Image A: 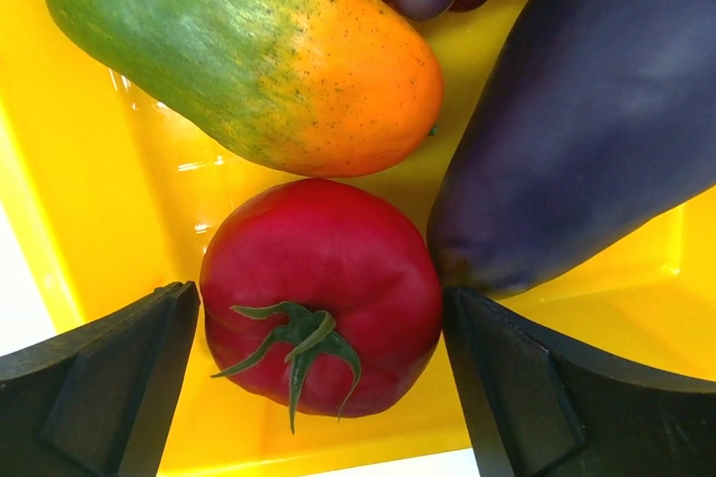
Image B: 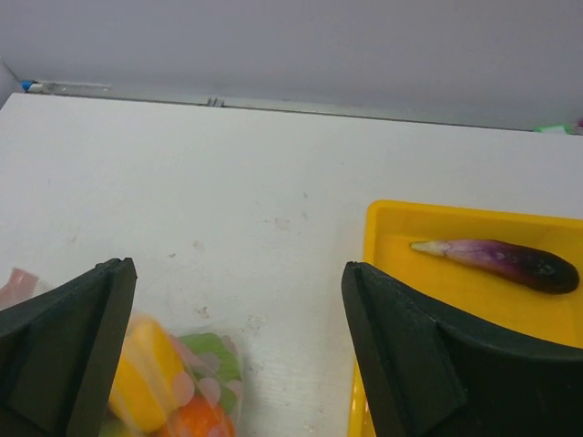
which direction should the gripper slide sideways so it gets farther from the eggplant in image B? Left.
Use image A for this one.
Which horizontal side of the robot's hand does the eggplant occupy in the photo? Right.
